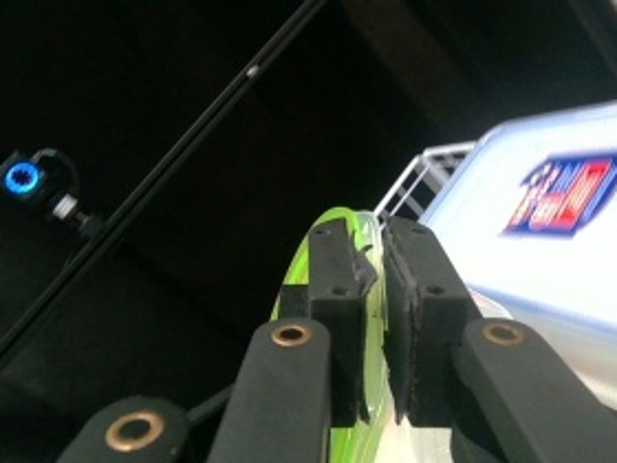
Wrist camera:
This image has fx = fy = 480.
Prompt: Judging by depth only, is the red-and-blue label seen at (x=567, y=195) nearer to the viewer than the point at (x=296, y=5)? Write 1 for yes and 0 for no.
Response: 1

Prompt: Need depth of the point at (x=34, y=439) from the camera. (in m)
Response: 1.085m.

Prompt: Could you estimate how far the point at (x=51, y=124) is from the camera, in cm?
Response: 105.6cm.

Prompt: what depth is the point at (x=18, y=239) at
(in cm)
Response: 106.1cm.

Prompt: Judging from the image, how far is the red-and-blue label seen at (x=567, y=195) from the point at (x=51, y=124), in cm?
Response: 110.1cm.

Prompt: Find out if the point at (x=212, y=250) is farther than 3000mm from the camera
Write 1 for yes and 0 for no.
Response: 0

